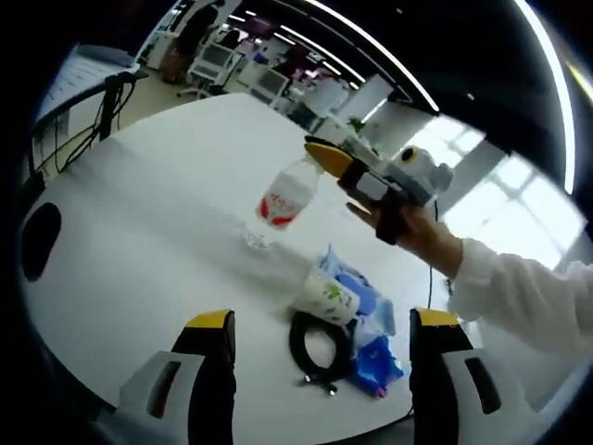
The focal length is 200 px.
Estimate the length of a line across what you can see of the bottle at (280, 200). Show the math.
Actual size ≈ 4.9 cm
Edges: (267, 189), (296, 215)
Size in pixels = √((296 − 267)² + (215 − 189)²) = 39 px
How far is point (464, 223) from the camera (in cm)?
220.9
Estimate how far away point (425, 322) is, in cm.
8.1
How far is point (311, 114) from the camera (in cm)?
247.6
